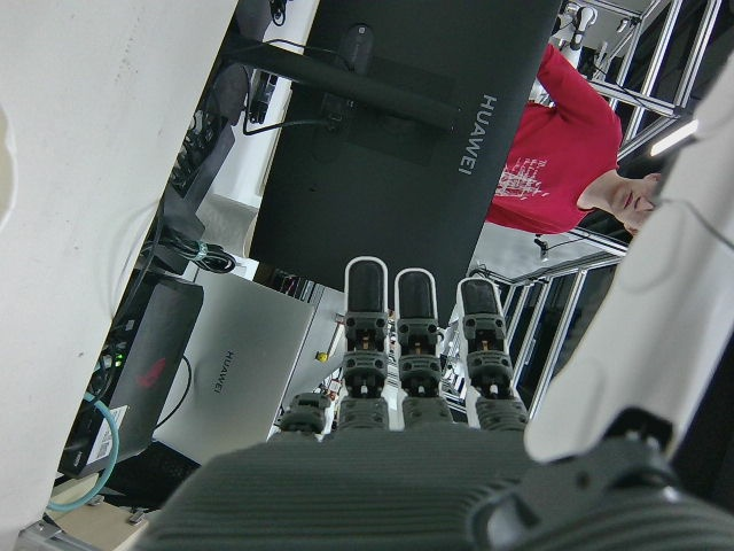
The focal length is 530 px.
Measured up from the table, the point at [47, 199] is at 0.000 m.
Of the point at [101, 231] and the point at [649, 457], the point at [649, 457] is higher.
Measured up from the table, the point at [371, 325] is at 0.277 m.
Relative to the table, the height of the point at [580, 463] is 0.318 m.
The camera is 0.289 m above the table.
